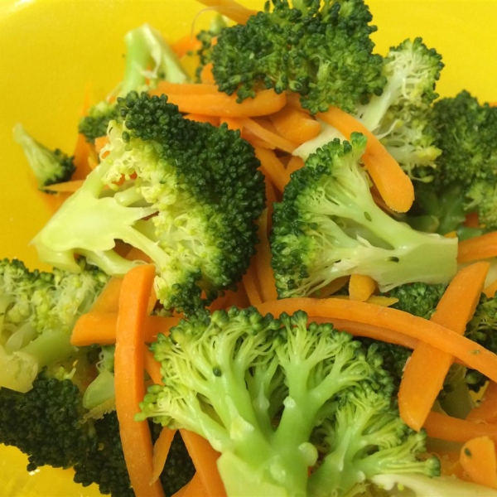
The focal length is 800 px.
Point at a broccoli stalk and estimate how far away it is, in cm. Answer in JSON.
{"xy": [347, 229], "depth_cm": 16.9}
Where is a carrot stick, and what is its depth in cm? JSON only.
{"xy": [433, 357], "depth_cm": 15.1}
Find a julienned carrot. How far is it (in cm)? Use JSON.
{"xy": [134, 380], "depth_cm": 15.6}
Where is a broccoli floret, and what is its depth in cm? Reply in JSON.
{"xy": [164, 204], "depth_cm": 16.3}
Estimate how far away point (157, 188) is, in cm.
16.1
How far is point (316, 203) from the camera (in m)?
0.16
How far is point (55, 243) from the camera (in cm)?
17.8
